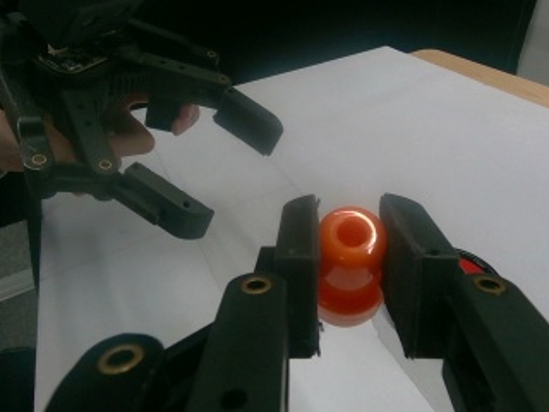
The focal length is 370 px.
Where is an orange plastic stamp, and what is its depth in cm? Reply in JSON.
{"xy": [354, 241], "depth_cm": 9.4}
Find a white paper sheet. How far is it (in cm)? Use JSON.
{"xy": [546, 193], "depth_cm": 29.6}
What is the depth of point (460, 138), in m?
0.368
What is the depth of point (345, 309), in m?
0.097
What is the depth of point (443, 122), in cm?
39.4
